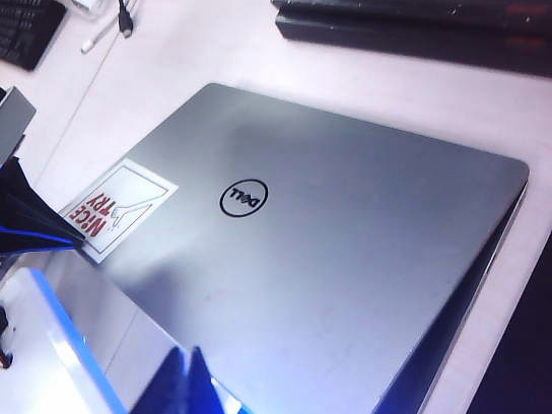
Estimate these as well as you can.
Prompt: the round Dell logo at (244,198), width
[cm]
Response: 4 cm

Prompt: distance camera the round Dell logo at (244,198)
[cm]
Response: 38 cm

